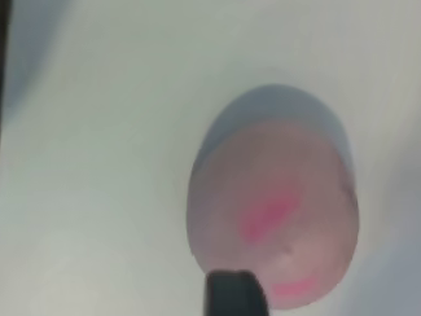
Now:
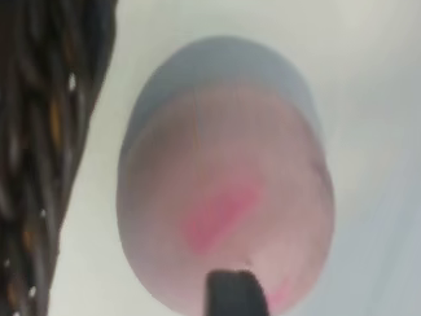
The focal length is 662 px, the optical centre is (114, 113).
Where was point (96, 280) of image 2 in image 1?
[158, 279]
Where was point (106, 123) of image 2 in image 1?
[176, 152]
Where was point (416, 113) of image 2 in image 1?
out of view
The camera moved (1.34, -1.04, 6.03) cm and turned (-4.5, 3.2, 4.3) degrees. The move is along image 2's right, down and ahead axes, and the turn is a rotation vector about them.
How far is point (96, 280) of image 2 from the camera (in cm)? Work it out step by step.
Same point in image 1: (158, 279)
Lens distortion: small
Without the rotation = (158, 279) rotated by (4.5, -3.2, -4.3) degrees = (131, 222)
Disparity in y = 222 - 280 = -58 px
Pixels from centre = 222 - 113 = 109 px
Depth = (focal length × move down - pixels from centre × move ahead) / disparity = (662 × (-1.04) - 109 × 6.03) / (-58) = (-688.48 - 657.27) / (-58) = -1345.75 / (-58) = 23.2 cm
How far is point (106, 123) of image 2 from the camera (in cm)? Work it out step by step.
Same point in image 1: (176, 152)
Lens distortion: small
Without the rotation = (176, 152) rotated by (4.5, -3.2, -4.3) degrees = (140, 97)
Disparity in x = 140 - 106 = 34 px
Pixels from centre = 140 - 114 = 26 px
Depth = (focal length × move right - pixels from centre × move ahead) / disparity = (662 × 1.34 - 26 × 6.03) / 34 = (887.08 - 156.78) / 34 = 730.3 / 34 = 21.5 cm
